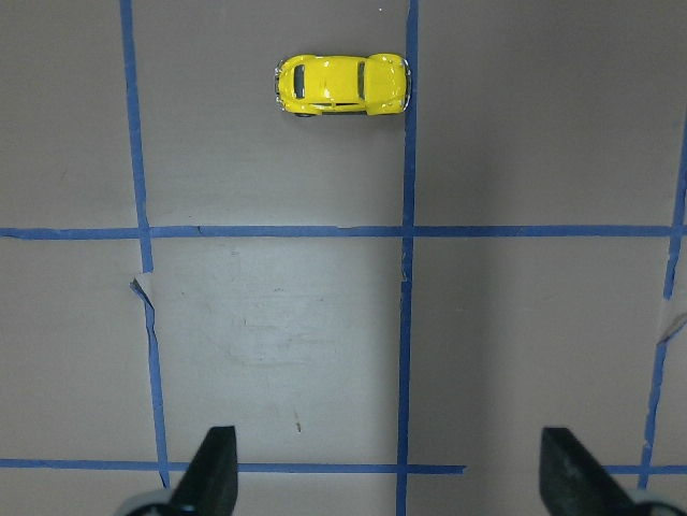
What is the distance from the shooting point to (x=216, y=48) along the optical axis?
0.42m

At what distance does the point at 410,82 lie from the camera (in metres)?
0.42

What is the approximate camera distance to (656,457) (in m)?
0.49

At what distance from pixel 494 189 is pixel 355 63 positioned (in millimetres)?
163

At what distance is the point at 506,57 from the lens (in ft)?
1.38

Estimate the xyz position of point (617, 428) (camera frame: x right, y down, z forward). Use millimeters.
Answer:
(266, 169, 489)

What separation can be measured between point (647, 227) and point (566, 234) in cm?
7.4

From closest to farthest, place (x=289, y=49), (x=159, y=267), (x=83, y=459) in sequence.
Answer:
1. (x=289, y=49)
2. (x=159, y=267)
3. (x=83, y=459)

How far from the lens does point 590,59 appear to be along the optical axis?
421 mm

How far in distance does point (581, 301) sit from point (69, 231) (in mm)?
479

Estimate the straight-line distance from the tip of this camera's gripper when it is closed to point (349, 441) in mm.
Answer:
358

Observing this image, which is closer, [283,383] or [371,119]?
[371,119]

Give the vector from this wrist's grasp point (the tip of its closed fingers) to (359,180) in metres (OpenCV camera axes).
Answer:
(-0.002, -0.127, 0.284)

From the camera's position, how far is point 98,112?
43.5 cm

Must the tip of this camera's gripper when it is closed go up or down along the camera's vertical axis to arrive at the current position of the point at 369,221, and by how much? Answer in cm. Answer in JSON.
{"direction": "up", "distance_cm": 9.0}

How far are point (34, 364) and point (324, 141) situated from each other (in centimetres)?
35.7

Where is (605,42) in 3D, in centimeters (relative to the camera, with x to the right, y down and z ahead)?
(21.8, -18.1, 41.8)

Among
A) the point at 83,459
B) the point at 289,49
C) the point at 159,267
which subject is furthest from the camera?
the point at 83,459

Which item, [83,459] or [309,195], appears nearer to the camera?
[309,195]

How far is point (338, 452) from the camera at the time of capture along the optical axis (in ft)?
1.63

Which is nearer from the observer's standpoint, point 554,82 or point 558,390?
point 554,82

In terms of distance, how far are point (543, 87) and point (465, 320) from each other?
0.714 feet

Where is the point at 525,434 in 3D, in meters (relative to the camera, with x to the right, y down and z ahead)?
(0.175, 0.176, 0.491)

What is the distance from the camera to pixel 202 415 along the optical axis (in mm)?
492

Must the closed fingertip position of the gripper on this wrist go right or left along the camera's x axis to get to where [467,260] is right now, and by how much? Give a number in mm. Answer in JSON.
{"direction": "right", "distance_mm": 98}

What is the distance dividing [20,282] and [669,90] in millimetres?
610

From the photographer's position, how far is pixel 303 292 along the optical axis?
466 millimetres
